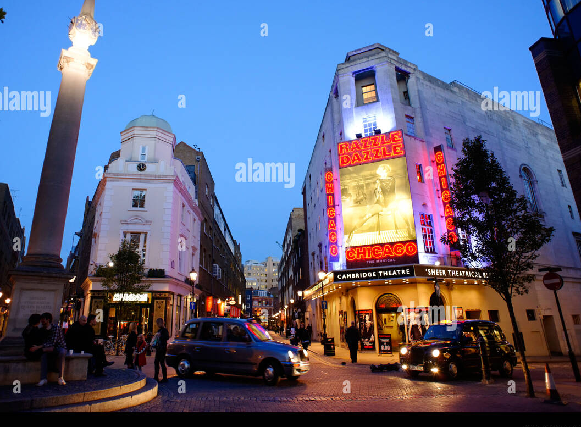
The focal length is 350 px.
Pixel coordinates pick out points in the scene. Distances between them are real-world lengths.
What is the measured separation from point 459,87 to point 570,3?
1308cm

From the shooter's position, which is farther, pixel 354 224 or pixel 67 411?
pixel 354 224

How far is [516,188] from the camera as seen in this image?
2992 centimetres

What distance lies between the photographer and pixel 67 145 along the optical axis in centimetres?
1005

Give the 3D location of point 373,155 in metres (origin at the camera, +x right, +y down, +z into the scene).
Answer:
(5.77, -4.14, 24.85)

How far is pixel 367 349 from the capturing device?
952 inches

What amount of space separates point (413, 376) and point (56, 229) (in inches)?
521

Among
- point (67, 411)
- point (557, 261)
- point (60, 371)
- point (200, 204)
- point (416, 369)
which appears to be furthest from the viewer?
point (200, 204)

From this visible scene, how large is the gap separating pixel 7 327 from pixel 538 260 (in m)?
32.4

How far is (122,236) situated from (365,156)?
19.9 metres

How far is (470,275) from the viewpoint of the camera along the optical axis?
77.0 feet

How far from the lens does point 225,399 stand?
8.76 metres

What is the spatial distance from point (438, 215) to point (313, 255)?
54.7 ft

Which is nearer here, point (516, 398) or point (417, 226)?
point (516, 398)

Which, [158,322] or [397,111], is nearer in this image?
[158,322]

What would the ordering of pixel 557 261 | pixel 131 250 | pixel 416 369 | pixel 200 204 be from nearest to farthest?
pixel 416 369, pixel 131 250, pixel 557 261, pixel 200 204

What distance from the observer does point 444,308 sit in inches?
941

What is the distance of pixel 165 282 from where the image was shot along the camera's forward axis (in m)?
27.1

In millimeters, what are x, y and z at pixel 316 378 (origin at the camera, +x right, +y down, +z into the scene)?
(908, 6029, 13139)

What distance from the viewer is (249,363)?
11785 millimetres

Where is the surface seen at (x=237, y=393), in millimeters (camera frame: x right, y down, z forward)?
(-1487, 4983, 9809)

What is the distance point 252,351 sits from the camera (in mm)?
11829
